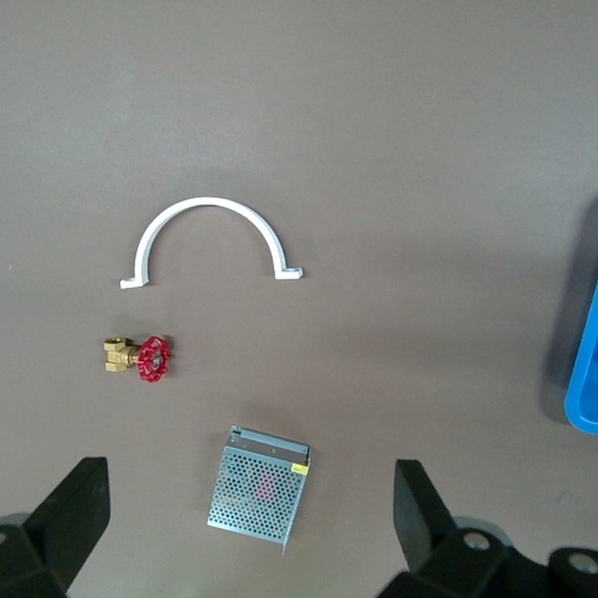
TCP to the white half-round clamp, side/vertical/depth components?
=> Left by 0.14 m, up by 0.08 m, forward by 0.37 m
What forward distance along the gripper's axis separates the fingertips from the red valve?
=> Roughly 0.37 m
Which way must you shift to be aligned with the red valve: left or right?
=> Left
